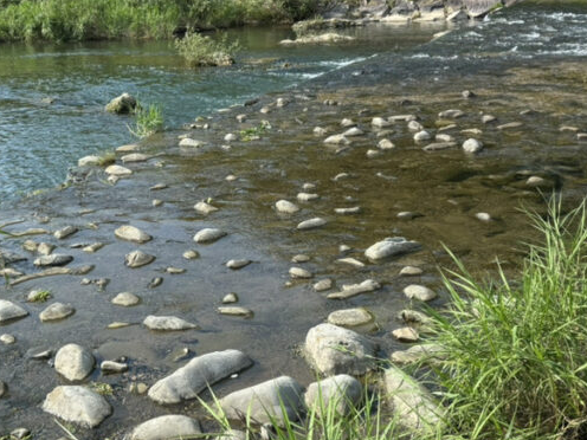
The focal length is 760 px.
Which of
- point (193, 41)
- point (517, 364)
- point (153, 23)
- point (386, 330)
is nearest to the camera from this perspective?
point (517, 364)

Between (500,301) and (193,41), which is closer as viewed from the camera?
(500,301)

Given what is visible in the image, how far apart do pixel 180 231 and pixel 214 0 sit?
55.0ft

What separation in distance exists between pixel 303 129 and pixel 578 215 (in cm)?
411

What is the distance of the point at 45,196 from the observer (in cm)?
730

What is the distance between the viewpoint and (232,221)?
6.28 metres

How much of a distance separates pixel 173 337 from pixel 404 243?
191 cm

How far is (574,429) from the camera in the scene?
3076mm

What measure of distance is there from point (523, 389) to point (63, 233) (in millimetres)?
4163

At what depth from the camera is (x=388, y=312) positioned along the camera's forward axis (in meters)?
4.48

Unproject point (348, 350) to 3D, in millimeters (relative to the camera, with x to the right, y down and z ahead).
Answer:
(269, 660, 3876)

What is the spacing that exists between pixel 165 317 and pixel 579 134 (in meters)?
5.52

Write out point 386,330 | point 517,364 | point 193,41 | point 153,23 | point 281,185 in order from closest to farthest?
1. point 517,364
2. point 386,330
3. point 281,185
4. point 193,41
5. point 153,23

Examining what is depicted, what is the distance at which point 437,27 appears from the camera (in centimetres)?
2077

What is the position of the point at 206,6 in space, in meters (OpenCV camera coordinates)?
(-2.48, -5.99, 21.39)

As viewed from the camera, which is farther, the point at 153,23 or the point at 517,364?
the point at 153,23

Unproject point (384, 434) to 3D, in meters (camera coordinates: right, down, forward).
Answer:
(0.28, 0.68, 2.44)

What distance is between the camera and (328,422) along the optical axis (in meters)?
2.42

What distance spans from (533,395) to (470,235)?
2.69 meters

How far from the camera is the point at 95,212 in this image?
22.0 ft

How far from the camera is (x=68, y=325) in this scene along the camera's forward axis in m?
4.47

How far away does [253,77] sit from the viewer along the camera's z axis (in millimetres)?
14182

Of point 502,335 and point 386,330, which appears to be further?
point 386,330
